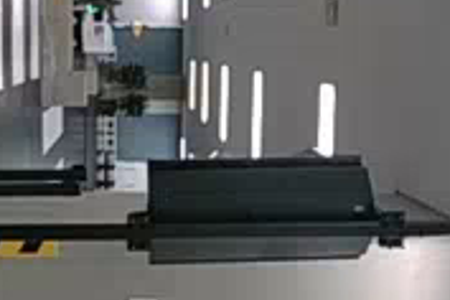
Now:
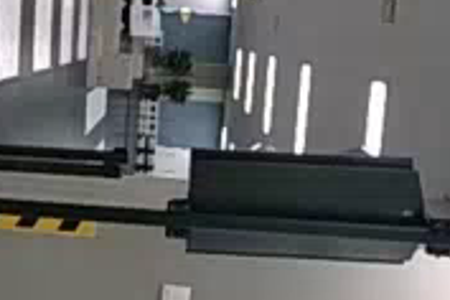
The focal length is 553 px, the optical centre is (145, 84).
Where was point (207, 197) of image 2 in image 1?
[166, 207]
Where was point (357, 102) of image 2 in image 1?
[308, 106]
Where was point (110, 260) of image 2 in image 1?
[74, 279]
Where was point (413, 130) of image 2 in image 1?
[361, 129]
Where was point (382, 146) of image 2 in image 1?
[334, 146]
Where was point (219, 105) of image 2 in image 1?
[176, 116]
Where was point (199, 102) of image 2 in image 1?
[156, 115]
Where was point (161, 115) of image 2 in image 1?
[119, 130]
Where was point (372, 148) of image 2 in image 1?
[324, 149]
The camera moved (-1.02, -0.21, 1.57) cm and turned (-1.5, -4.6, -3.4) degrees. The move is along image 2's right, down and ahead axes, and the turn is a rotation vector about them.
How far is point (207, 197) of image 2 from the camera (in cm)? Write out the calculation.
Match in image 1: (166, 207)
Lens distortion: small
Without the rotation = (166, 207) rotated by (1.5, 4.6, 3.4) degrees = (204, 195)
Parallax in x = 204 − 207 = -3 px, too small to triangulate
Depth by eye ≈ 166.5 cm
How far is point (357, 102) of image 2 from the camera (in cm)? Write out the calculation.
Match in image 1: (308, 106)
Lens distortion: small
Without the rotation = (308, 106) rotated by (1.5, 4.6, 3.4) degrees = (356, 103)
Parallax in x = 356 − 357 = -1 px, too small to triangulate
Depth by eye ≈ 471.6 cm
